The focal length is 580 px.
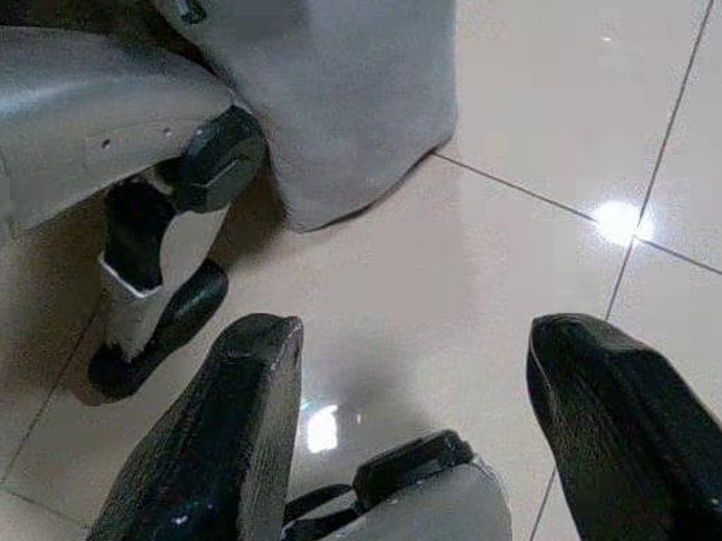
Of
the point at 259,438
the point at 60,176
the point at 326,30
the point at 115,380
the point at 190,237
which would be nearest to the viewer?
the point at 259,438

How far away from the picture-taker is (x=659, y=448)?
6.1 centimetres

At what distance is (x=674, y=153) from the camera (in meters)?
0.72

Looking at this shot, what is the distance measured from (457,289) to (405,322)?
7.3 cm

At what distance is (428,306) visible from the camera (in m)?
0.67

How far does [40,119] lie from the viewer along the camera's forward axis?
0.28m

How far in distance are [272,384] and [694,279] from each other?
735mm

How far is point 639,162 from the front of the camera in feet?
2.35

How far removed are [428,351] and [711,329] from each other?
338mm

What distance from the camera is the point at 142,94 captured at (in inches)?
13.12

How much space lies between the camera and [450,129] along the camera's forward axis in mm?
677

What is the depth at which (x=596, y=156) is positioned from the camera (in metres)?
0.72

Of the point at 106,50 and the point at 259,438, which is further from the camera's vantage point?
the point at 106,50

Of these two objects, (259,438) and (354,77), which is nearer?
(259,438)

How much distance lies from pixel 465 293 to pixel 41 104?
19.27 inches

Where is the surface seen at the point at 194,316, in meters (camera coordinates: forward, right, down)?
(0.647, -0.186, 0.052)

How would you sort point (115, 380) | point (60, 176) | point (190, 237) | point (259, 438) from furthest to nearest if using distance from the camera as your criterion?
point (115, 380) > point (190, 237) > point (60, 176) > point (259, 438)

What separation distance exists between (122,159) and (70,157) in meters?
0.04

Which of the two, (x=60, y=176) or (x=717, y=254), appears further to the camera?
(x=717, y=254)

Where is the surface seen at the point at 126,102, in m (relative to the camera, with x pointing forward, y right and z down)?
(0.324, -0.130, -0.093)

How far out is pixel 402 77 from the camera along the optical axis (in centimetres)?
49.0

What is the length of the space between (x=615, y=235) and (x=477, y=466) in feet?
1.54

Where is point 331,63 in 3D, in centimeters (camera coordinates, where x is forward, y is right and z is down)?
(42.3, -2.1, -15.1)
